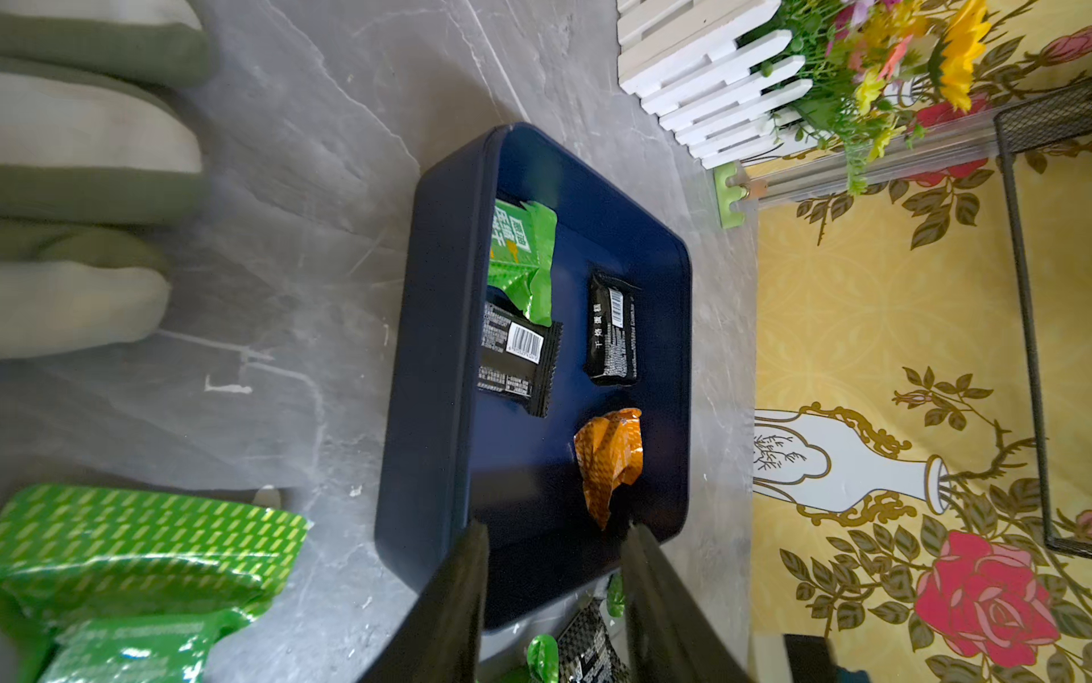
If this photo were flipped left to right, which half would the bright green packet near (134, 575) appear in, right or left?
1. right
2. left
1.
If a sorter got both items wrong, which would it have put in the 'large' bin: the navy storage box near (483, 461) or the black packet near (612, 311)?
1. the navy storage box
2. the black packet
2.
Along a one-metre shelf, which could you line up more of, end to end: the navy storage box near (483, 461) or the black packet near (612, 311)?
1. the navy storage box
2. the black packet
2.
If a second camera were placed far out along the first camera's view direction, facing back at it, which object would it see as closer, the bright green packet near (134, 575) or the black packet near (612, 311)?
1. the black packet
2. the bright green packet
1.
With focus locked on the black packet near (612, 311), does the bright green packet near (134, 575) sit behind the focus or in front of the focus?
1. behind the focus
2. in front of the focus
2.
To slide the bright green packet near (134, 575) toward the black packet near (612, 311), which way should I push it, left or right, from the camera's view?
1. left
2. right
2.
